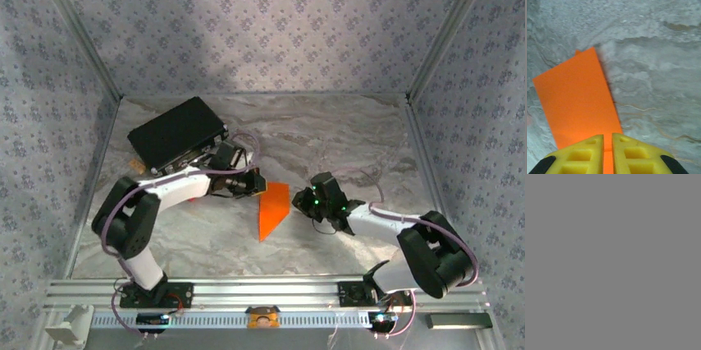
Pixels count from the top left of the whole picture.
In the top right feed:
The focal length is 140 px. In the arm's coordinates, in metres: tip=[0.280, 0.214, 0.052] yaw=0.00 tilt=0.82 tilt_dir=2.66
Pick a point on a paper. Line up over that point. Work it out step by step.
Paper: pixel (577, 98)
Where the gripper would land: (636, 125)
Offset right in the picture ≈ -0.070 m
Offset up in the picture ≈ 0.017 m
Picture right, in the arm's axes = (cos(yaw), sin(yaw)) = (cos(0.00), sin(0.00)) = (1.000, 0.000)
Picture up, in the arm's axes = (-sin(yaw), cos(yaw)) = (0.000, 1.000)
Move = offset right × picture right + offset up × picture up = -0.070 × (1.000, 0.000) + 0.017 × (0.000, 1.000) = (-0.070, 0.017) m
Target = tip + move = (0.280, 0.214) + (-0.070, 0.017) = (0.210, 0.231) m
Length of the move = √((-0.070)² + 0.017²) = 0.072 m
Lined up before moving (within 0.02 m)? 0.072 ≥ 0.02, so no
